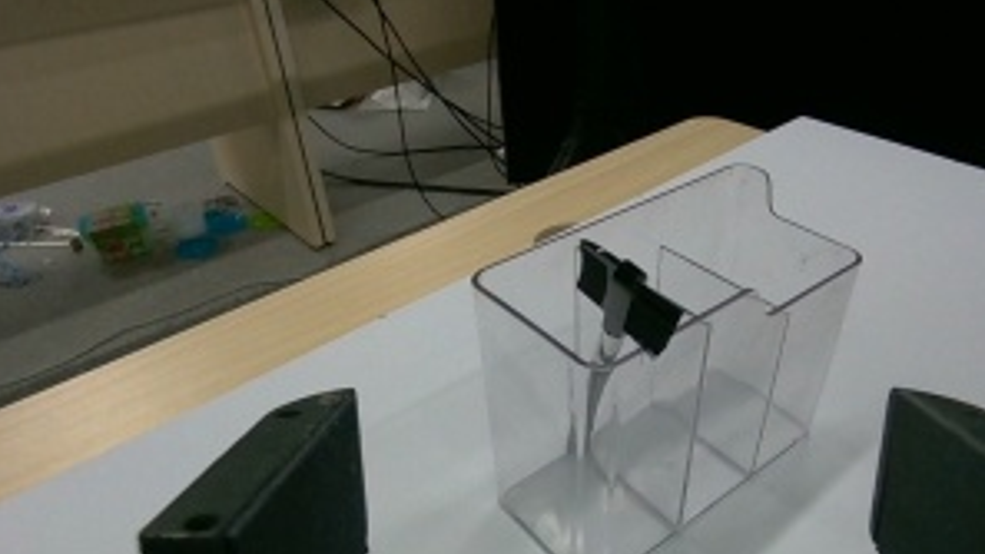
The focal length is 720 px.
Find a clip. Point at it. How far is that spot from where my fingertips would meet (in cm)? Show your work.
Where the fingertips would meet: at (628, 423), depth ≈ 11.2 cm
Clip: at (628, 300), depth ≈ 14.7 cm
Forward = object depth - fingertip depth = 14.7 - 11.2 = 3.5 cm
Right of the fingertips ≈ 0.3 cm
Down from the fingertips ≈ -2.3 cm
Total distance = sqrt(forward^2 + right^2 + down^2) = sqrt(3.5^2 + 0.3^2 + (-2.3)^2) = 4.2 cm
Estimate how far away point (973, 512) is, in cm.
8.0
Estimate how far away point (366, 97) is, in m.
2.41
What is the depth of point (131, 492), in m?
0.29
